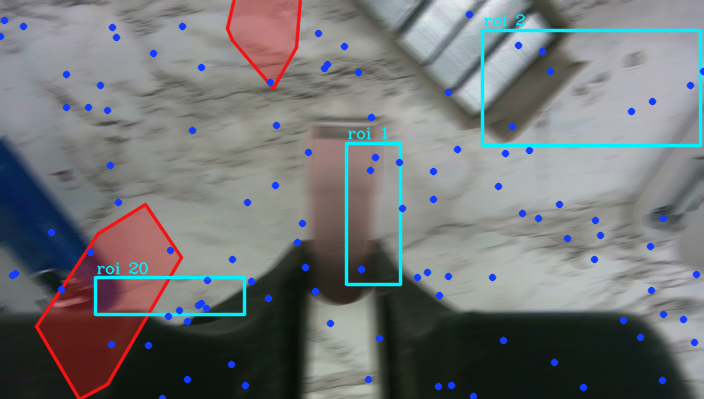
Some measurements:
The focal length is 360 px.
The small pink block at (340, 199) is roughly 2 cm across.
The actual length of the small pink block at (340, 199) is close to 7 cm.
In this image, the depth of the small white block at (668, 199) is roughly 14 cm.
